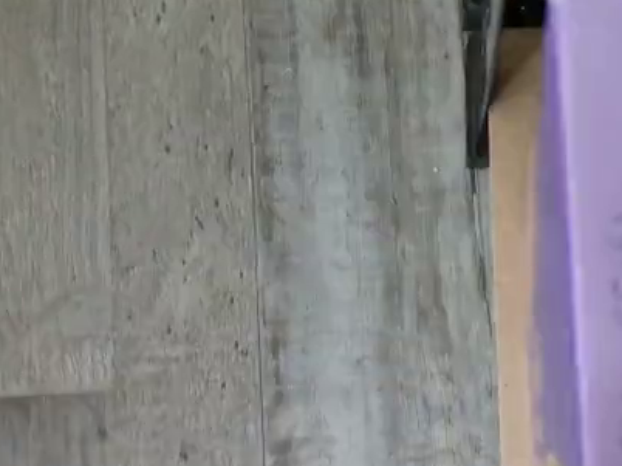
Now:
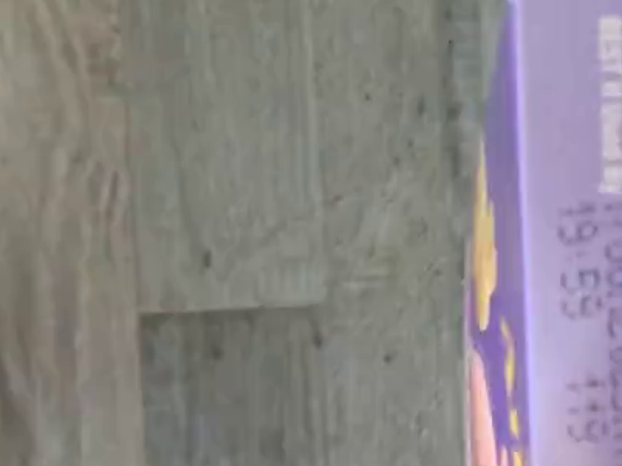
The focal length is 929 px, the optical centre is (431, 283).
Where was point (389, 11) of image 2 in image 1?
[193, 51]
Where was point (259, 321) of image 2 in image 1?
[34, 410]
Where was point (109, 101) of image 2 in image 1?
out of view
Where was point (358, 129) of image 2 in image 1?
[155, 186]
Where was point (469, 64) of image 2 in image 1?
[285, 112]
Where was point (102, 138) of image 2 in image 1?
out of view
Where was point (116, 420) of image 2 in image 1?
out of view
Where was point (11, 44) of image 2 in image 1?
out of view
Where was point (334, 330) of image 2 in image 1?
[123, 420]
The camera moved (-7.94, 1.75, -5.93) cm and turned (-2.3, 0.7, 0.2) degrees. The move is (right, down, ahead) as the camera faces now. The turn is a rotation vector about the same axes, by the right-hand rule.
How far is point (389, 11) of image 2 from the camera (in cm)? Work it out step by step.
Match in image 1: (193, 51)
Lens distortion: small
Without the rotation = (193, 51) rotated by (2.3, -0.7, -0.2) degrees = (177, 11)
Parallax in x = 177 - 389 = -212 px
Pixels from centre = 177 - 431 = -254 px
Depth = (focal length * move right - pixels from centre * move ahead) / parallax = (929 * (-7.94) - (-254) * (-5.93)) / (-212) = (-7376.26 - 1506.22) / (-212) = -8882.48 / (-212) = 41.9 cm
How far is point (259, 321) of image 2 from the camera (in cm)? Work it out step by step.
Match in image 1: (34, 410)
Lens distortion: small
Without the rotation = (34, 410) rotated by (2.3, -0.7, -0.2) degrees = (23, 374)
Parallax in x = 23 - 259 = -236 px
Pixels from centre = 23 - 431 = -408 px
Depth = (focal length * move right - pixels from centre * move ahead) / parallax = (929 * (-7.94) - (-408) * (-5.93)) / (-236) = (-7376.26 - 2419.44) / (-236) = -9795.7 / (-236) = 41.5 cm
